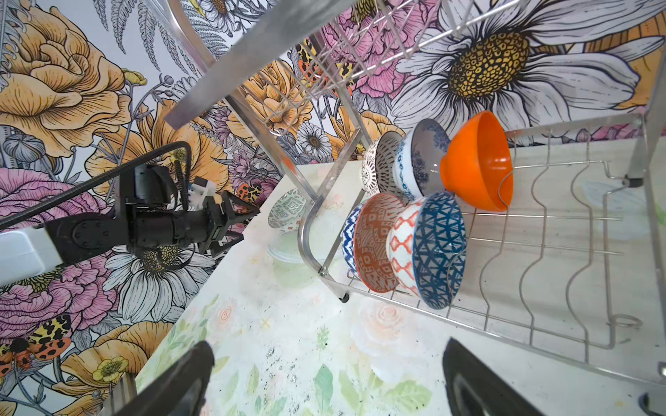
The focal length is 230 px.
Would lifting the dish rack located at (496, 308) straight up in the picture leave it on the left side of the image?
A: no
B: yes
A
Is the plain orange bowl located at (475, 168) farther from the left or right edge of the photo?
A: left
B: right
A
